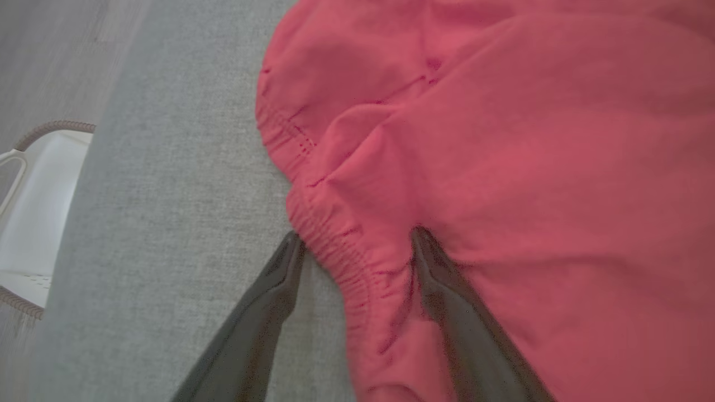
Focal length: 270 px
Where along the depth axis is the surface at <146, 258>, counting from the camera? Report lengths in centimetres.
10.6
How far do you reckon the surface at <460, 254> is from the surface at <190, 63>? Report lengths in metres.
0.146
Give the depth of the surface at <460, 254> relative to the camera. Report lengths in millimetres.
88
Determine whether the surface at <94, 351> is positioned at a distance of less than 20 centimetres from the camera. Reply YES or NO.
YES.
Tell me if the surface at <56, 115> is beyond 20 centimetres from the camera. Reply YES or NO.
YES.
